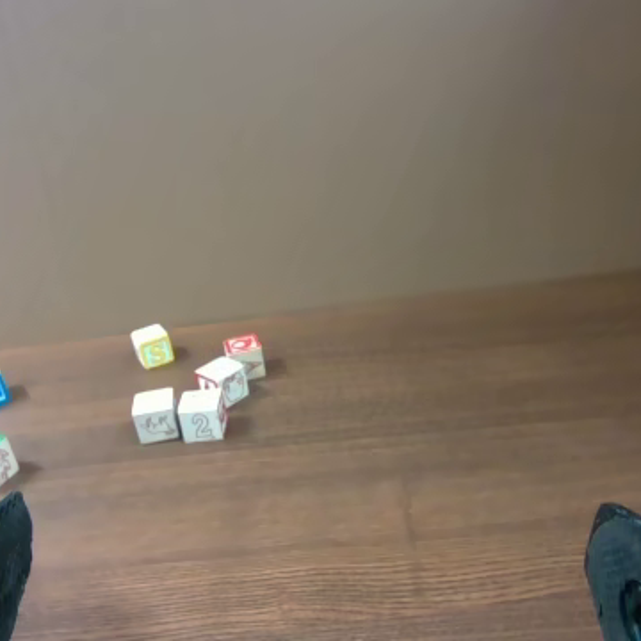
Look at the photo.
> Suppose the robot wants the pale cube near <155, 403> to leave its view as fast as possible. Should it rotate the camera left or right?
Right.
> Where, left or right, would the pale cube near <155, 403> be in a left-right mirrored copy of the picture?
Right.
